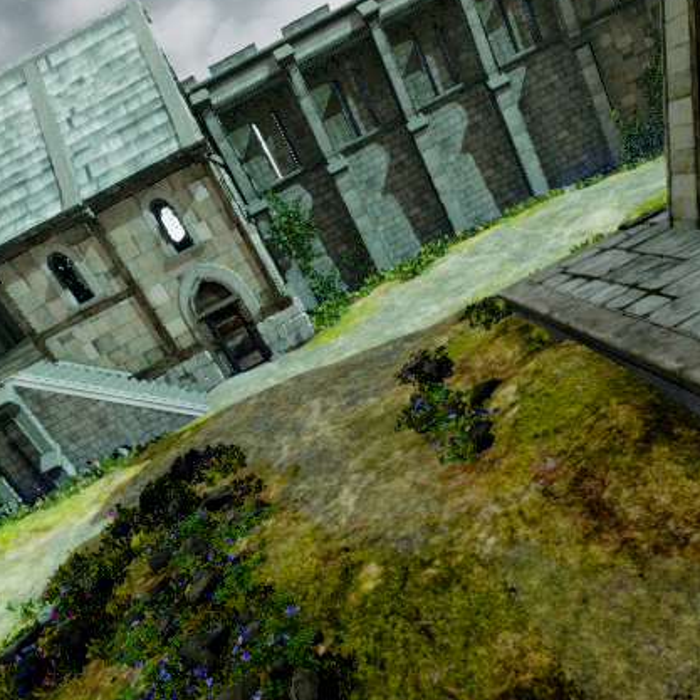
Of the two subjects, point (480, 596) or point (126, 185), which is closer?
point (480, 596)

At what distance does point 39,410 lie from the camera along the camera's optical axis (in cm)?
1735

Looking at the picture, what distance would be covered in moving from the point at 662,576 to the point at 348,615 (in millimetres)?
3383

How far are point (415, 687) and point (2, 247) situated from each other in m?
19.2

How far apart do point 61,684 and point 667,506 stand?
8278 mm

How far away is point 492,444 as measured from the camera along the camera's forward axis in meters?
7.64

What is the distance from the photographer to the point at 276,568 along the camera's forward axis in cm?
774

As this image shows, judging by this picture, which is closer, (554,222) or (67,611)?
(67,611)

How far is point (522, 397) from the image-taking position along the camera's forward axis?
26.1 ft

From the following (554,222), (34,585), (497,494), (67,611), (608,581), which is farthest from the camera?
(554,222)

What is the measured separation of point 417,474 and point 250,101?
754 inches

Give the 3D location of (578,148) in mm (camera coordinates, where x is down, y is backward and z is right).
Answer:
(-8627, -23356, 9911)

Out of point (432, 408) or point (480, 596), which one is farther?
point (432, 408)

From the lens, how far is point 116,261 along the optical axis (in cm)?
1892

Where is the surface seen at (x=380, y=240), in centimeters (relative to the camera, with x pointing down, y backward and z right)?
(-460, -2325, 135)

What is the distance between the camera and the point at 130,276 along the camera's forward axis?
19066 millimetres

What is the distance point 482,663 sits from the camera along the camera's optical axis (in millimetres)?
4744

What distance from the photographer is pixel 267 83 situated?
22089 mm

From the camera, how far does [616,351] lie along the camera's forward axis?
668 centimetres

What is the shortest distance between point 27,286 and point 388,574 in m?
17.7

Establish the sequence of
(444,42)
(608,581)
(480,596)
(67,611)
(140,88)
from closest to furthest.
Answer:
1. (608,581)
2. (480,596)
3. (67,611)
4. (140,88)
5. (444,42)

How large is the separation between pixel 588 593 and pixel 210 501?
7577 mm

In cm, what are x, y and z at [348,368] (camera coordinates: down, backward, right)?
(55, -1495, -1)
